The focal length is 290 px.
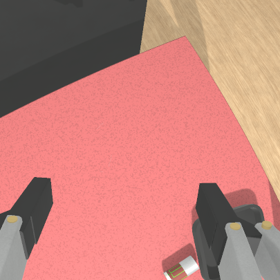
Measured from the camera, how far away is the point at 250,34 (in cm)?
149.9

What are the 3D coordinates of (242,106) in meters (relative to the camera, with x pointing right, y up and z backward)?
(0.524, 0.167, -1.394)

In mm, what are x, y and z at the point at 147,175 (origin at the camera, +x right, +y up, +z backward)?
(12, -55, -446)

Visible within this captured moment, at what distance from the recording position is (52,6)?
47.9cm

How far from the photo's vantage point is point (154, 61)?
489mm

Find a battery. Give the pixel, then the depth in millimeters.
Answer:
[181, 270], 394 millimeters

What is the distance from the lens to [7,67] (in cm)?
58.0

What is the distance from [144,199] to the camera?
0.438 m

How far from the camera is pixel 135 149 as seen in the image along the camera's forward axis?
454 mm

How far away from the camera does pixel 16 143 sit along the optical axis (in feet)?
1.445

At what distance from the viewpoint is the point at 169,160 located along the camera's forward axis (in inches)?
17.87
